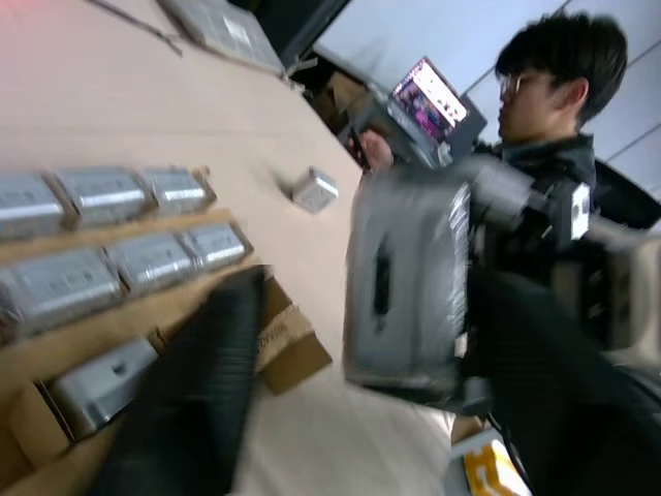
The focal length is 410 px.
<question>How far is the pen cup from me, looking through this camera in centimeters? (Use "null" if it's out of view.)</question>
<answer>null</answer>
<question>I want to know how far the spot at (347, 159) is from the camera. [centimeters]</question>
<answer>70.5 cm</answer>
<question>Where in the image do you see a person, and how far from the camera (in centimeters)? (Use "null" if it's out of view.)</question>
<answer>(547, 93), 88.8 cm</answer>
